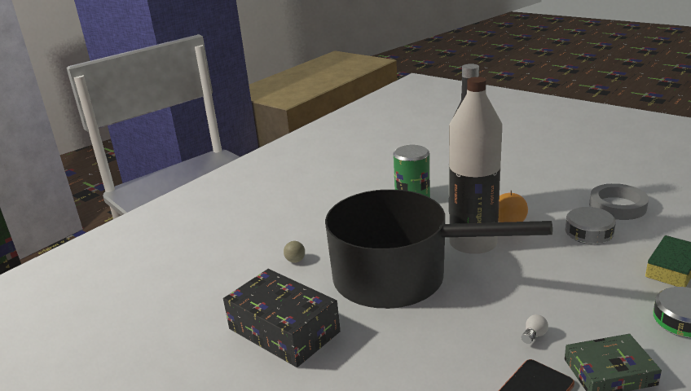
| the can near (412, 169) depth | 1.28 m |
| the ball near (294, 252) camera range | 1.15 m |
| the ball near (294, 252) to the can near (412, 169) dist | 0.30 m |
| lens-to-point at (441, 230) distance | 1.02 m |
